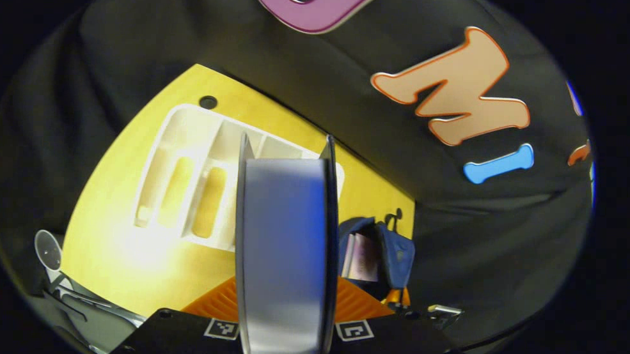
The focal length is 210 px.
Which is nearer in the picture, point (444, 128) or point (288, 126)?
point (444, 128)

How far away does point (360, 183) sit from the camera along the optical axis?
2.418 ft

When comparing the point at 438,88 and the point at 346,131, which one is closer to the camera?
the point at 438,88

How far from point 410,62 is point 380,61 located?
0.059 m

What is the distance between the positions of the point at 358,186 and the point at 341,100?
14.56 inches

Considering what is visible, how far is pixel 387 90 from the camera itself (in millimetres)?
388

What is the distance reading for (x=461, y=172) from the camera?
1.812ft

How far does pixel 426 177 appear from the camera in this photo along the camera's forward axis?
662mm

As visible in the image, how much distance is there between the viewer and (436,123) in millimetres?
418

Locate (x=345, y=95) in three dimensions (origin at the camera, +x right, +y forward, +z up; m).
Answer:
(0.077, 0.450, 0.220)

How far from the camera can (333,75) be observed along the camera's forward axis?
401 millimetres

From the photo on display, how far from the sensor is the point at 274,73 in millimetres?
438

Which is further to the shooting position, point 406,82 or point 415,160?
point 415,160

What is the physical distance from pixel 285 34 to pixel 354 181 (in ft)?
1.852

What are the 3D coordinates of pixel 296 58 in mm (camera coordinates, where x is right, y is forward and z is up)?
(-31, 376, 294)

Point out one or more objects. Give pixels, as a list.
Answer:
- bookshelf (187, 176)
- table (116, 207)
- schoolbag (384, 252)
- thick book (285, 259)

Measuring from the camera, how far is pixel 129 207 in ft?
0.998

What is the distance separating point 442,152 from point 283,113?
49.6 cm
